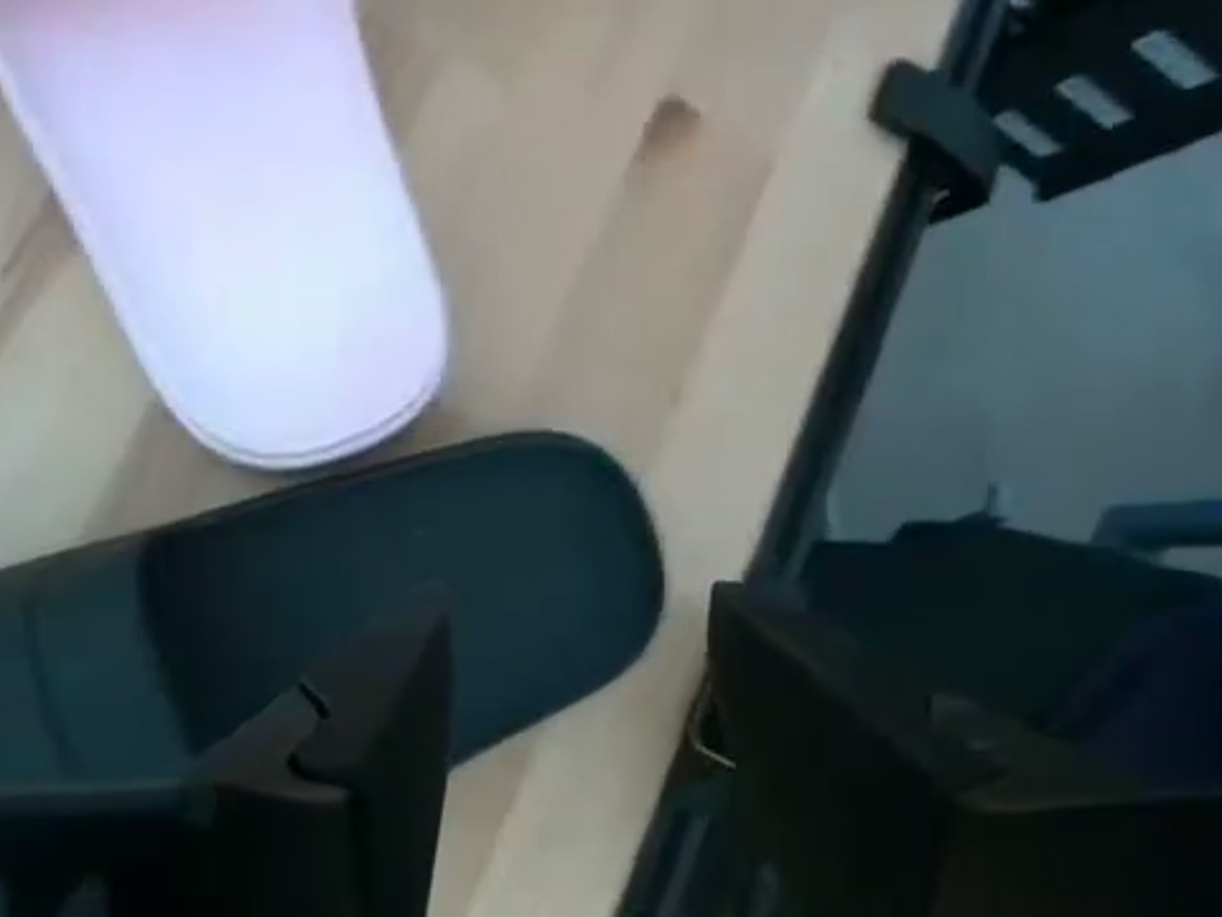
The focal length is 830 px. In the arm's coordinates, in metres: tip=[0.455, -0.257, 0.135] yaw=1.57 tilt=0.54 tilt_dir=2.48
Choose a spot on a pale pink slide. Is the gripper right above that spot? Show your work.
Pale pink slide: pixel (199, 113)
Going straight down, the gripper lands at: (404, 572)
Offset right in the image ≈ -0.052 m
Offset up in the image ≈ 0.122 m
Image right, in the arm's axes = (cos(yaw), sin(yaw)) = (cos(1.57), sin(1.57)) = (0.001, 1.000)
Image up, in the arm's axes = (-sin(yaw), cos(yaw)) = (-1.000, 0.001)
Move = offset right · image right + offset up · image up = -0.052 · (0.001, 1.000) + 0.122 · (-1.000, 0.001) = (-0.122, -0.052) m
Target = tip + move = (0.455, -0.257) + (-0.122, -0.052) = (0.333, -0.309) m
Distance to move = √((-0.122)² + (-0.052)²) = 0.133 m
Lined up (within 0.02 m)? 0.133 ≥ 0.02, so no
